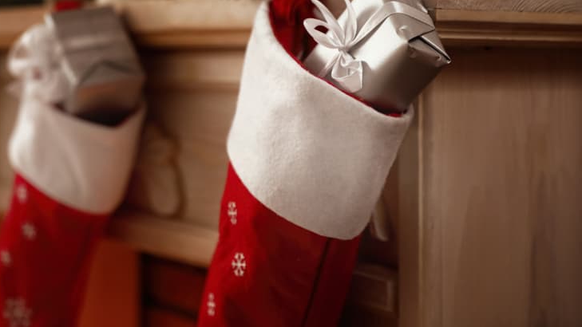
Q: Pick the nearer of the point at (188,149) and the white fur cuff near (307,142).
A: It looks like the white fur cuff near (307,142) is nearer.
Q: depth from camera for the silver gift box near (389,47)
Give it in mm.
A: Roughly 1135 millimeters from the viewpoint.
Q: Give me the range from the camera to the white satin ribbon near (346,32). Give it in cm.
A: 119.8 centimeters or so.
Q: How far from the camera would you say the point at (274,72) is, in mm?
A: Looks like 1216 millimeters.
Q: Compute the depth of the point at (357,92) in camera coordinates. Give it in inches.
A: About 46.4 inches.
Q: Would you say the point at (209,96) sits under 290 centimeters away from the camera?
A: Yes.
